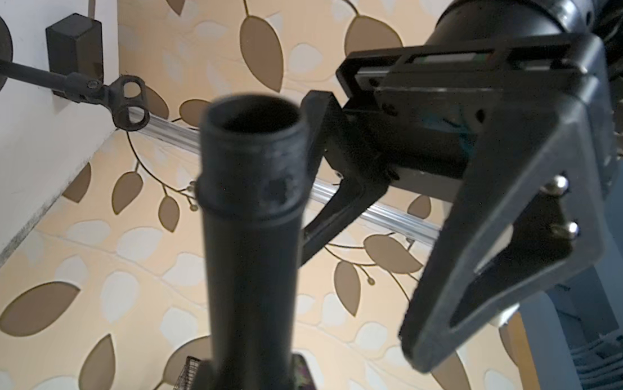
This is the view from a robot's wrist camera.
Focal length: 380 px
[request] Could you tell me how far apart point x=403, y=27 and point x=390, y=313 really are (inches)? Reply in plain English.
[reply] About 19.3 in apart.
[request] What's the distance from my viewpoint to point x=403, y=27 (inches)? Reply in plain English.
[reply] It's about 26.2 in away.
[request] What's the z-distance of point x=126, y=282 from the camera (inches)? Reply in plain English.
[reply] The depth is 25.0 in.
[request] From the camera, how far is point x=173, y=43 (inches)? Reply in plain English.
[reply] I'd say 27.8 in.
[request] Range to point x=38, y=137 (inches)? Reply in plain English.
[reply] I'd estimate 20.0 in.
